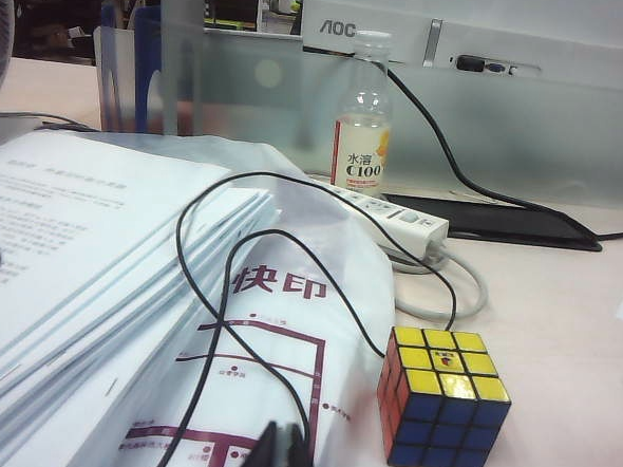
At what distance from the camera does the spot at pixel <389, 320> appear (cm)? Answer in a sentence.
Seen from the camera, the spot at pixel <389, 320> lies at a depth of 36.3 centimetres.
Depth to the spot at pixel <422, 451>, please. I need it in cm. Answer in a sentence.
From where the picture was taken, the spot at pixel <422, 451> is about 26.5 centimetres away.
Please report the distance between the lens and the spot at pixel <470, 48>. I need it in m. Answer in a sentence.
The spot at pixel <470, 48> appears at a camera distance of 0.741 metres.
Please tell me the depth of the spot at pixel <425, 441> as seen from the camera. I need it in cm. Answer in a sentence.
The spot at pixel <425, 441> appears at a camera distance of 26.1 centimetres.
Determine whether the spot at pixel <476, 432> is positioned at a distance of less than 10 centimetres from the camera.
no
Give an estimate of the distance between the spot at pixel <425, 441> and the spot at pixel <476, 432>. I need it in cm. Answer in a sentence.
The distance of the spot at pixel <425, 441> from the spot at pixel <476, 432> is about 2.8 centimetres.
